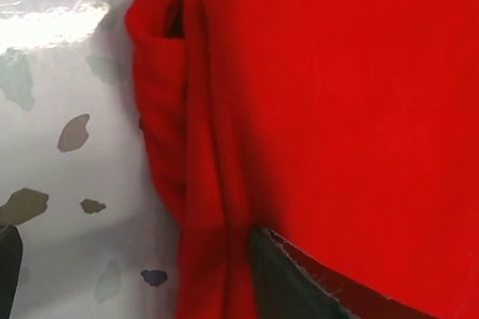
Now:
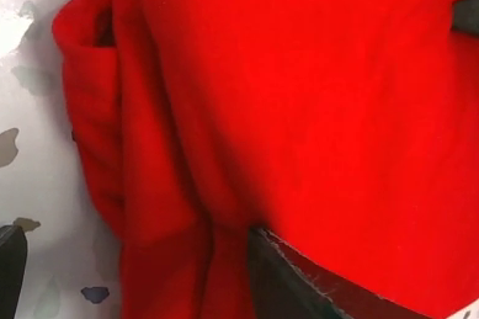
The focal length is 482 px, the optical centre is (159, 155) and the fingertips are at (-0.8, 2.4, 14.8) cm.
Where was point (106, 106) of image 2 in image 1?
[172, 96]
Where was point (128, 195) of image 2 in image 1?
[188, 184]
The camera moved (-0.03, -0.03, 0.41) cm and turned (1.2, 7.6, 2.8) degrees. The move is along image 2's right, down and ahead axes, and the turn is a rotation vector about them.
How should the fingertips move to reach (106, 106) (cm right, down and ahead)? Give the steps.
In image 1: (172, 96)
Lens distortion: small
Corrected for the turn = (172, 96) rotated by (-1.2, -7.6, -2.8) degrees = (105, 107)
Shift in x = 105 - 106 = -1 px, too small to triangulate
Estimated depth ≈ 14.2 cm
Right of the camera = (x - centre x) × depth / focal length = (106 - 159) × 14.2 / 482 = -1.6 cm
Down from the camera = (y - centre y) × depth / focal length = (106 - 155) × 14.2 / 482 = -1.4 cm
Offset = (right, down, depth) - fingertips = (-1.6, -1.4, 14.2) - (-0.8, 2.4, 14.8) = (-0.8, -3.8, -0.6) cm
Between the fingers? no
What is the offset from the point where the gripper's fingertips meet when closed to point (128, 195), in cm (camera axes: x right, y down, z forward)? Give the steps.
In image 1: (188, 184)
Lens distortion: small
Corrected for the turn = (188, 184) rotated by (-1.2, -7.6, -2.8) degrees = (126, 194)
Shift in x = 126 - 128 = -2 px, too small to triangulate
Estimated depth ≈ 14.5 cm
Right of the camera = (x - centre x) × depth / focal length = (128 - 159) × 14.5 / 482 = -0.9 cm
Down from the camera = (y - centre y) × depth / focal length = (195 - 155) × 14.5 / 482 = 1.2 cm
Offset = (right, down, depth) - fingertips = (-0.9, 1.2, 14.5) - (-0.8, 2.4, 14.8) = (-0.1, -1.2, -0.3) cm
Between the fingers? maybe
